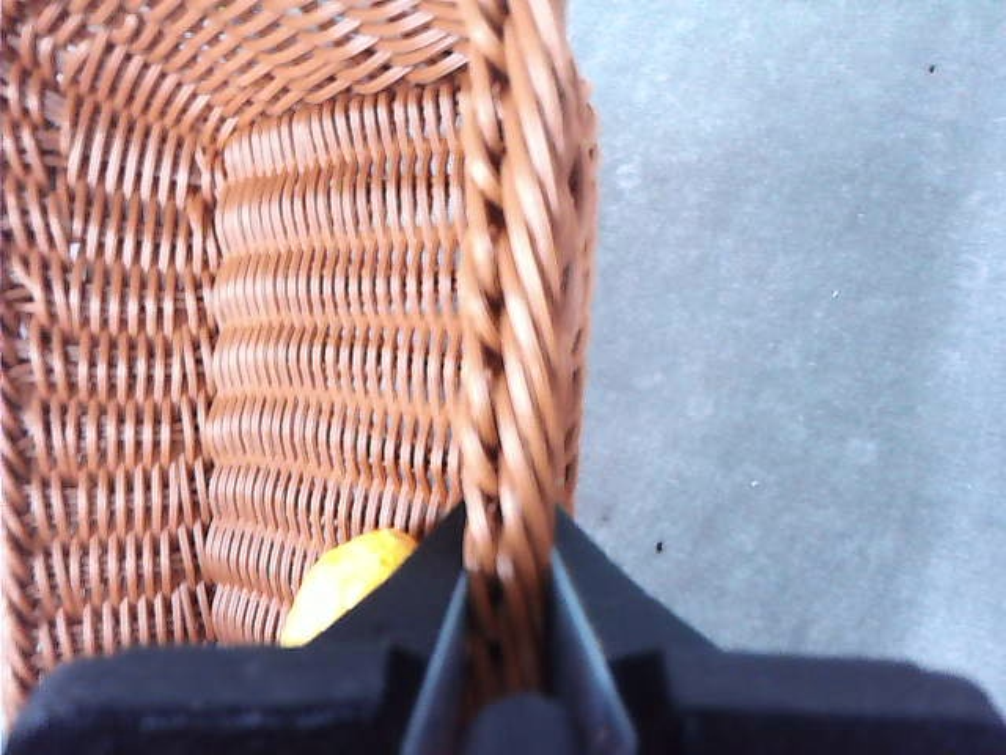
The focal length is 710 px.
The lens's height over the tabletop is 11.5 inches.
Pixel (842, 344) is 0.0 inches above the tabletop.
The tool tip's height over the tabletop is 6.5 inches.
